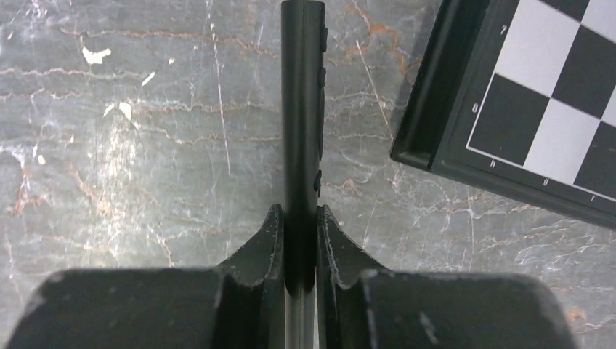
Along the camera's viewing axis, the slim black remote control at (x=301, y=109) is 0.104 metres out.
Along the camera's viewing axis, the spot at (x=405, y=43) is 0.167 metres out.
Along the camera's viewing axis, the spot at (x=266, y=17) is 0.149 metres out.
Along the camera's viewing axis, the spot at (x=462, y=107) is 0.140 metres out.
